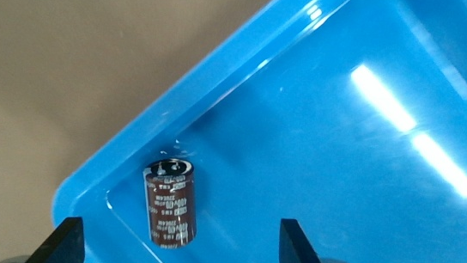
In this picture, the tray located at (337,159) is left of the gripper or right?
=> right
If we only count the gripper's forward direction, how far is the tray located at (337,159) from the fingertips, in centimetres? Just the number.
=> 2.8
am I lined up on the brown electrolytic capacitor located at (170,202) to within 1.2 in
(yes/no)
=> Yes.
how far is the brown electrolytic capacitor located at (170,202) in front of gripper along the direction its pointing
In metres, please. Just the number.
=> 0.015
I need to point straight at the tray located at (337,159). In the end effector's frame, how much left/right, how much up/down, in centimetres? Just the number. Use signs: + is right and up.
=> (8.7, 3.2)
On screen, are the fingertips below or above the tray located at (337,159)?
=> Below.
